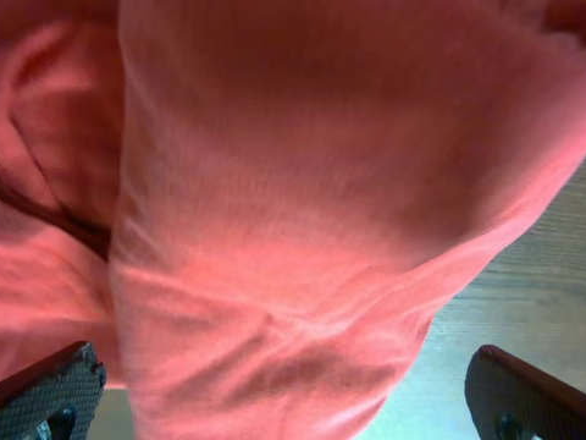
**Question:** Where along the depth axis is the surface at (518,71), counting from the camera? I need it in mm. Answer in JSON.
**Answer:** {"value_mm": 105}

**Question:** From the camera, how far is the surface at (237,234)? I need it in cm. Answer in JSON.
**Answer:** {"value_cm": 10.7}

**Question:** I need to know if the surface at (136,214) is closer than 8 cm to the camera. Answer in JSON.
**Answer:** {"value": false}

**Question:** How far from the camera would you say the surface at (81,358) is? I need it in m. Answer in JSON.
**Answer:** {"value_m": 0.086}

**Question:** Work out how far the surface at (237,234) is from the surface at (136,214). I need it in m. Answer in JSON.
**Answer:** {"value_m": 0.027}

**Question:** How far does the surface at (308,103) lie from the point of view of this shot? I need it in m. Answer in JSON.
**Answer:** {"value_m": 0.096}

